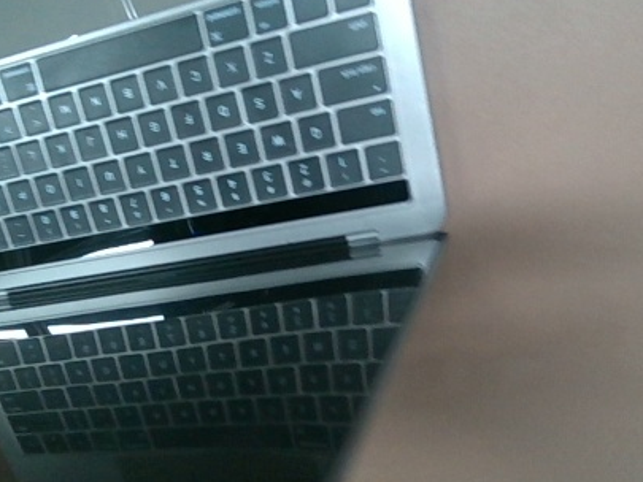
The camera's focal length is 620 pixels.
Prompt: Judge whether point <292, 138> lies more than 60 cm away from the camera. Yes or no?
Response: No.

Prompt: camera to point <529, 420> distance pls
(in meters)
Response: 0.297 m.

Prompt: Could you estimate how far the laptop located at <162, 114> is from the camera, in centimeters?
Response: 30.4 cm.

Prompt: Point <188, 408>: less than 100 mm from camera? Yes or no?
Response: No.

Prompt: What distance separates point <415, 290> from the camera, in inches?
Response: 8.5 in.

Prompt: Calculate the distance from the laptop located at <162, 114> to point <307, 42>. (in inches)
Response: 3.2 in.

